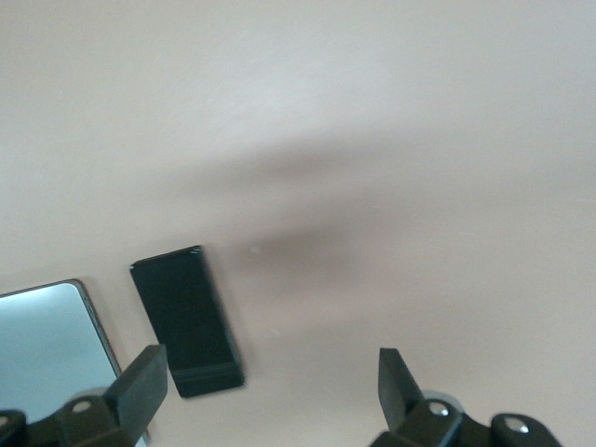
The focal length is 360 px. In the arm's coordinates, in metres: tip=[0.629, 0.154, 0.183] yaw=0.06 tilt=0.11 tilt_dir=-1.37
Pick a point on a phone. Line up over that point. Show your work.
Phone: at (172, 281)
Spot straight below the gripper: (283, 243)
Offset right in the image: about -0.109 m
Offset up in the image: about -0.036 m
Image right, in the arm's axes = (cos(yaw), sin(yaw)) = (cos(0.06), sin(0.06)) = (0.998, 0.060)
Image up, in the arm's axes = (-sin(yaw), cos(yaw)) = (-0.060, 0.998)
Move = offset right * image right + offset up * image up = -0.109 * (0.998, 0.060) + (-0.036) * (-0.060, 0.998) = (-0.107, -0.042) m
Goal = tip + move = (0.629, 0.154) + (-0.107, -0.042) = (0.522, 0.112) m
Length of the move = sqrt((-0.107)^2 + (-0.042)^2) = 0.115 m
Lined up already (within 0.02 m)? 0.115 >= 0.02, so no
